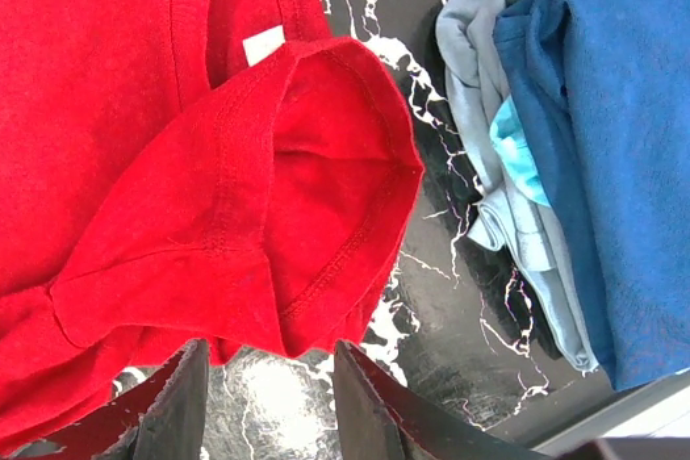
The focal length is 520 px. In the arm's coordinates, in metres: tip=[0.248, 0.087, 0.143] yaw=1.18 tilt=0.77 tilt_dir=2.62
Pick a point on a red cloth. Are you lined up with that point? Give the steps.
Red cloth: at (87, 192)
Where the gripper would land, going straight down: (248, 312)
Gap right in the picture ~ -0.077 m
Gap up in the picture ~ 0.056 m
Picture right, in the arm's axes = (cos(yaw), sin(yaw)) = (cos(1.18), sin(1.18)) = (0.381, 0.925)
Picture up, in the arm's axes = (-sin(yaw), cos(yaw)) = (-0.925, 0.381)
Move = gap right * picture right + gap up * picture up = -0.077 * (0.381, 0.925) + 0.056 * (-0.925, 0.381) = (-0.081, -0.050) m
Goal = tip + move = (0.248, 0.087) + (-0.081, -0.050) = (0.167, 0.037) m
Length of the move = sqrt((-0.081)**2 + (-0.050)**2) = 0.095 m
Lined up (within 0.02 m)? 0.095 >= 0.02, so no
